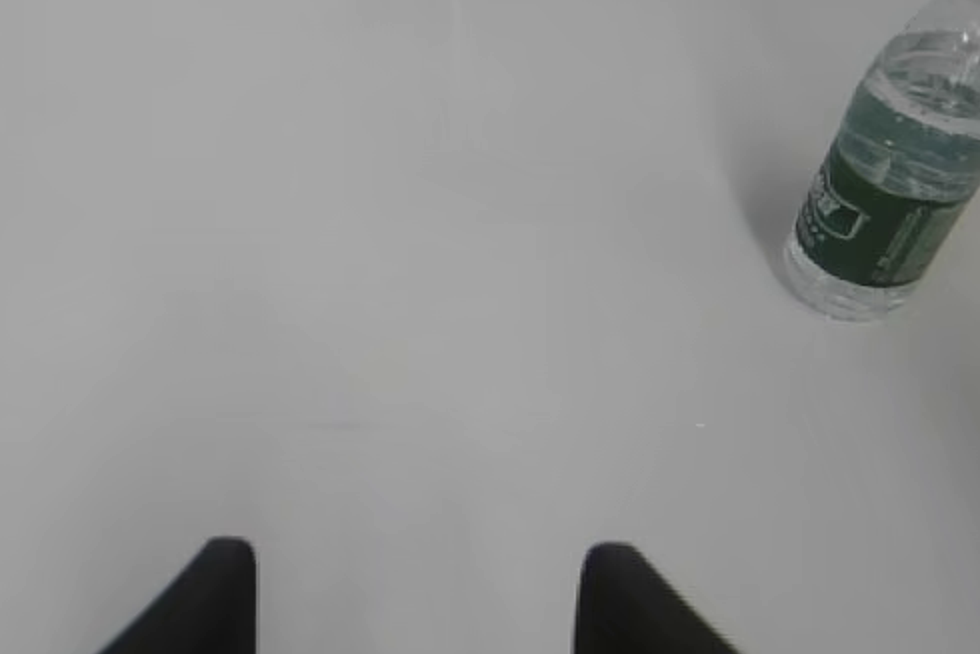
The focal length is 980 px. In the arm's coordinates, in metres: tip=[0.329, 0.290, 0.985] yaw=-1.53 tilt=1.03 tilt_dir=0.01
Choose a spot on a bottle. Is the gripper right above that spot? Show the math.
Bottle: pixel (911, 143)
Spot straight below the gripper: below the picture
Gap right in the picture ≈ 0.192 m
Gap up in the picture ≈ 0.245 m
Picture right, in the arm's axes = (cos(yaw), sin(yaw)) = (cos(-1.53), sin(-1.53)) = (0.041, -0.999)
Picture up, in the arm's axes = (-sin(yaw), cos(yaw)) = (0.999, 0.041)
Move = gap right × picture right + gap up × picture up = 0.192 × (0.041, -0.999) + 0.245 × (0.999, 0.041) = (0.253, -0.182) m
Target = tip + move = (0.329, 0.290) + (0.253, -0.182) = (0.582, 0.108) m
Distance to move = √(0.253² + (-0.182)²) = 0.312 m
Lined up (within 0.02 m)? 0.312 ≥ 0.02, so no
